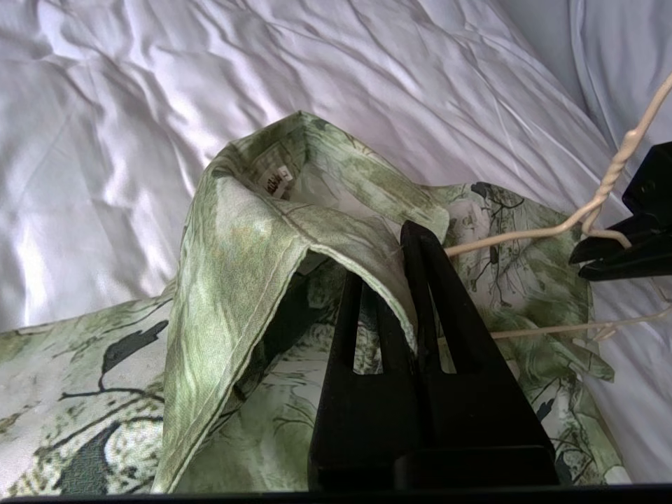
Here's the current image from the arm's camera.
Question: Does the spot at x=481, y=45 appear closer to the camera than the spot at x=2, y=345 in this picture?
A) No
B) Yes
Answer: A

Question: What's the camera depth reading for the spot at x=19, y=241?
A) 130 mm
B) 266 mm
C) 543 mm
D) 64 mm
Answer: B

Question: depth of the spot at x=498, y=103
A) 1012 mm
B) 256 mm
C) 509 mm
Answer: C

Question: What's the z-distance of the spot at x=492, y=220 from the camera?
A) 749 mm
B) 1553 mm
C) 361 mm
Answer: C

